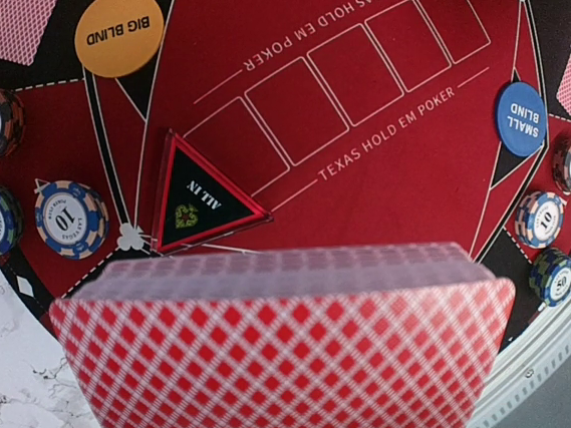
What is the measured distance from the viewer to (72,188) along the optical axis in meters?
0.148

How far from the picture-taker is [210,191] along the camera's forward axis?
16.6 centimetres

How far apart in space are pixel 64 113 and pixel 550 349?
435 millimetres

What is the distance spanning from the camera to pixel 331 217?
0.181 metres

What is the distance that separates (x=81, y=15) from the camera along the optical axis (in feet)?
0.452

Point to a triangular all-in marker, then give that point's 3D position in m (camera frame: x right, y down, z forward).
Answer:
(202, 197), at (-0.041, -0.008, 0.166)

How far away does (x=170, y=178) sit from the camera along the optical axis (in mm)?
162

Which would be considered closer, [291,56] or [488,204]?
[291,56]

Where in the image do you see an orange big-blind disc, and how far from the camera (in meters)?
(117,32), 0.141 meters

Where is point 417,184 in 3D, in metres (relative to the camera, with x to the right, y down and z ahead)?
(0.075, -0.017, 0.182)

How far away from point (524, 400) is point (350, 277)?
38.4 cm

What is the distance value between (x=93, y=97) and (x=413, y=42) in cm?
17.3

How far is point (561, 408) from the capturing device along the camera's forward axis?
285 mm

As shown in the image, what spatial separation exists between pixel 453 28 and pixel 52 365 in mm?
343

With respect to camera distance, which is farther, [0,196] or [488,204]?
[488,204]

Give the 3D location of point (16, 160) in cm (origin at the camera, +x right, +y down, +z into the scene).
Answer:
(-15.5, -3.2, 15.2)

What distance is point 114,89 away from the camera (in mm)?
151

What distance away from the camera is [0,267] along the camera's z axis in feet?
0.539

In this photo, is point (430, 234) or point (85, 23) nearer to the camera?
point (85, 23)
